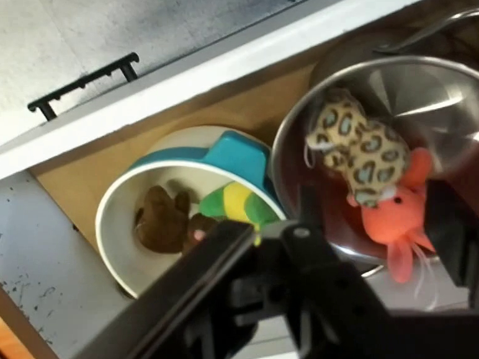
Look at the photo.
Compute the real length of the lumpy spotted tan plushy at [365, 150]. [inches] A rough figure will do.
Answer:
2 in.
